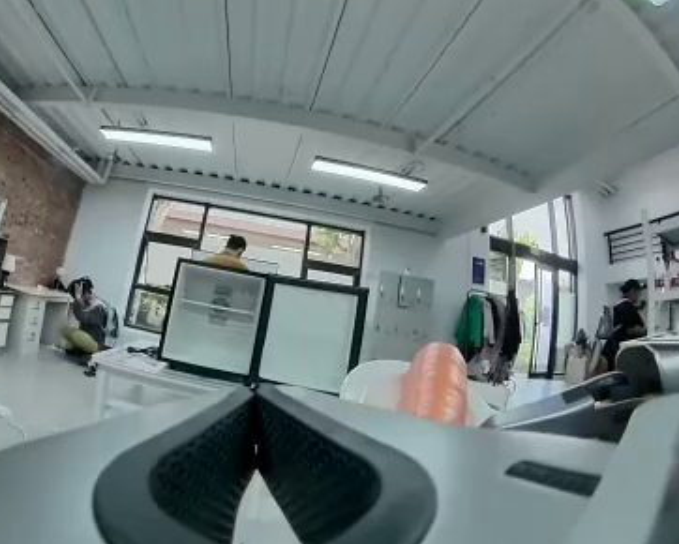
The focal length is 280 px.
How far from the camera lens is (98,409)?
0.822 meters

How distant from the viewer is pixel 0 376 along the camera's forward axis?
1210 mm

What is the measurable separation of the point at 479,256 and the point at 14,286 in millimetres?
6843

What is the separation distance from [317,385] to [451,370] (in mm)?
932

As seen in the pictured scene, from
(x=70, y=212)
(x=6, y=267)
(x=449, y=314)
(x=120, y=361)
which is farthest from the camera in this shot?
(x=449, y=314)

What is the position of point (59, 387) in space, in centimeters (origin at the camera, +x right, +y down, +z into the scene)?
(-230.1, 108.9, 158.5)

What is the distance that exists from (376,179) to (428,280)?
6.708 feet

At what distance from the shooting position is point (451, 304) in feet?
15.720

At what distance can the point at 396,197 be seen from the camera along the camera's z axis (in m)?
4.121

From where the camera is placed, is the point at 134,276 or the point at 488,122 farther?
the point at 134,276

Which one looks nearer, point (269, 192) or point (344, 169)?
point (344, 169)

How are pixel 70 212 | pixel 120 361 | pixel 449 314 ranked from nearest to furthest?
pixel 120 361
pixel 70 212
pixel 449 314

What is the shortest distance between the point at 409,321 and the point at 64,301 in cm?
453.5

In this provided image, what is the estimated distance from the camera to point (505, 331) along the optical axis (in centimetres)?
447.7

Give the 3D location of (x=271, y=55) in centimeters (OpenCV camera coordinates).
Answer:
(-40.0, -156.0, 168.3)

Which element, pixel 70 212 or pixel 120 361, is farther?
pixel 70 212

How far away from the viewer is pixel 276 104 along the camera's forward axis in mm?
2197

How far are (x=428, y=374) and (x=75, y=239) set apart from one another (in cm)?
476.4

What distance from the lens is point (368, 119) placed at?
2.422 metres

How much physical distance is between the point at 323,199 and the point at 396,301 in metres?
1.808

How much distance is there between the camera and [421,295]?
4.212m

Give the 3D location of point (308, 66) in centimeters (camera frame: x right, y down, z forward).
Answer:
(-14.5, -150.7, 180.9)

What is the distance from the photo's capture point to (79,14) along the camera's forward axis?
0.948m
